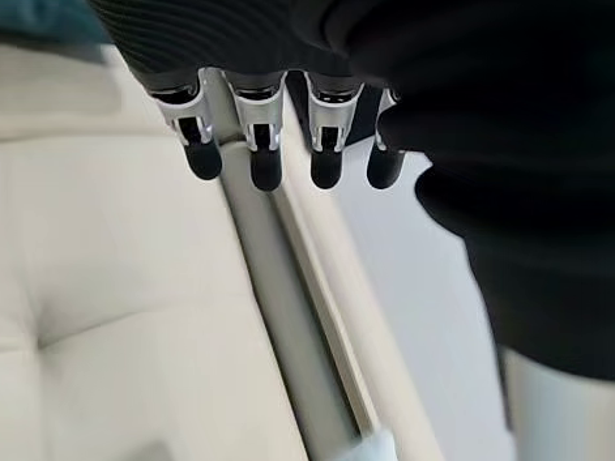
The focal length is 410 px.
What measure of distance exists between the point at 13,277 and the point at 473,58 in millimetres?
466

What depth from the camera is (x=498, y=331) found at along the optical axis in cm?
7.4

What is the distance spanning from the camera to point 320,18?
68mm

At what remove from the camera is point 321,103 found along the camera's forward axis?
15.7 centimetres

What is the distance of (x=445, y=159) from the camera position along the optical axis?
6.6 centimetres

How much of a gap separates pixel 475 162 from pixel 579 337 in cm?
3.1

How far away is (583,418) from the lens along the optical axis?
67 millimetres

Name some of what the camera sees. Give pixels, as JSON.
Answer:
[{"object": "cream sofa", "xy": [47, 307]}]

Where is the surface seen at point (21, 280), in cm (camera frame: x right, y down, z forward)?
(-27.6, 4.9, 40.3)

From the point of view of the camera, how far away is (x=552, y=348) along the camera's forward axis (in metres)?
0.065

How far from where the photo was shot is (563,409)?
0.225 feet

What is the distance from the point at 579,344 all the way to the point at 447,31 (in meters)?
0.050

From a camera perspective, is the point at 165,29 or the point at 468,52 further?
the point at 165,29

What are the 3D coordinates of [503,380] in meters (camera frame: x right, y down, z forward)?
(0.039, 0.030, 0.080)

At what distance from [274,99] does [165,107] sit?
4.3 cm

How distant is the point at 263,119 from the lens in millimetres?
173

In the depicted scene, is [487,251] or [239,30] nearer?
[487,251]
